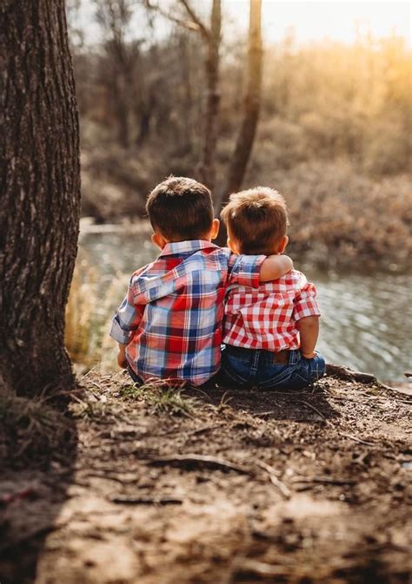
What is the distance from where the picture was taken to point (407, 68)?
24500 mm

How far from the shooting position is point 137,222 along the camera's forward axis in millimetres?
15469

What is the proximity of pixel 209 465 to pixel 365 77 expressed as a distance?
25.8m

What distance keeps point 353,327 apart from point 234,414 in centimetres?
592

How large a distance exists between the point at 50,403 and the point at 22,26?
1543 mm

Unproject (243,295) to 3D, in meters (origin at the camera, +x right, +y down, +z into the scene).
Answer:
(0.19, 0.02, 3.12)

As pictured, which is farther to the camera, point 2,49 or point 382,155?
point 382,155

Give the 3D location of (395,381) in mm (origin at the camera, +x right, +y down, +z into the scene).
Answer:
(1946, 922, 6309)

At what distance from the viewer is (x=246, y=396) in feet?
9.88

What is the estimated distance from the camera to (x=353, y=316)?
8.68m

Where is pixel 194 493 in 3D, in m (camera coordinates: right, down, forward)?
(-0.04, 0.62, 1.88)

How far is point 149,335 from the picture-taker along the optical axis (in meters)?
3.03

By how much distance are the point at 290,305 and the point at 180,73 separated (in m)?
20.4

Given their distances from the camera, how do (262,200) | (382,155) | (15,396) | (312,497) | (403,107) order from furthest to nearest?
(403,107)
(382,155)
(262,200)
(15,396)
(312,497)

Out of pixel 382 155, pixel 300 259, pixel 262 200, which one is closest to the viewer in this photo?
pixel 262 200

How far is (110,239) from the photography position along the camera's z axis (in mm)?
13789

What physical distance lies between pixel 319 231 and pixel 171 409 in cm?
1114

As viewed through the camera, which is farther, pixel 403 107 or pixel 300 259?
pixel 403 107

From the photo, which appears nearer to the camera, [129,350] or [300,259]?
[129,350]

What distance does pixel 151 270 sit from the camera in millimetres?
3062

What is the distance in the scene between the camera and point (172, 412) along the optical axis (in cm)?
250

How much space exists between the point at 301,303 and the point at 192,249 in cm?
63

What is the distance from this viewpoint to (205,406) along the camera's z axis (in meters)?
2.65
